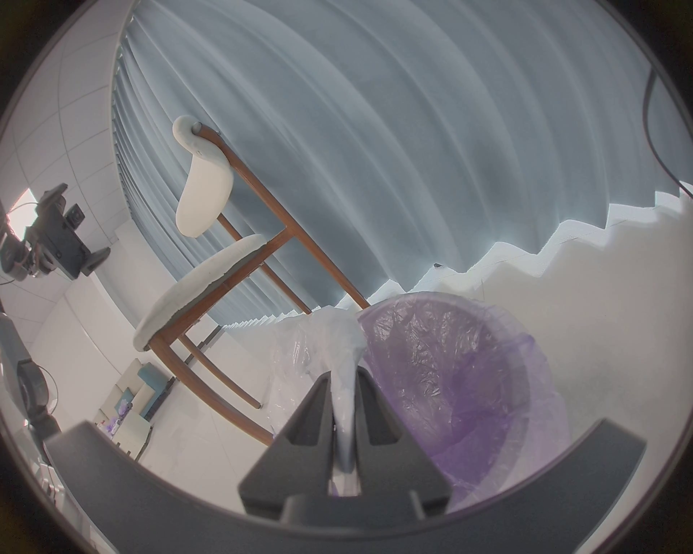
Estimate how far from the lens the surface at 247,269 is.
1) 22 cm 2) 44 cm 3) 91 cm
2

What's the camera depth reading for the surface at 377,218?
1) 51 cm 2) 26 cm
1

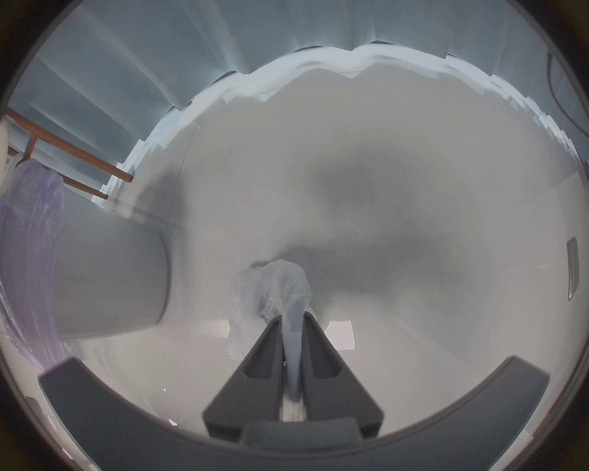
Estimate how far from the lens the surface at 252,128 is.
1) 41 cm 2) 23 cm
2

What's the camera depth reading for the surface at 204,364?
1) 8 cm 2) 16 cm
2

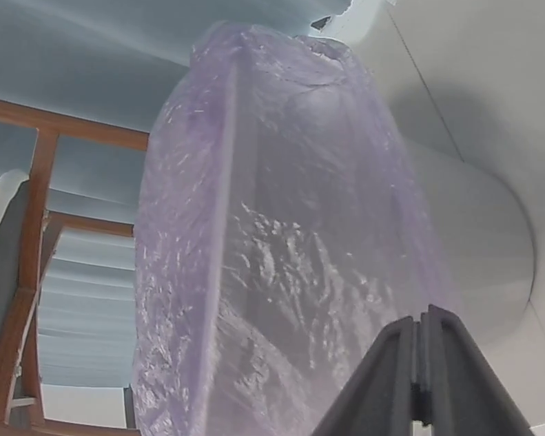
Estimate how far from the lens the surface at 539,113 is.
1) 48 cm 2) 22 cm
2

What's the camera depth reading for the surface at 121,348?
1) 209 cm 2) 106 cm
1

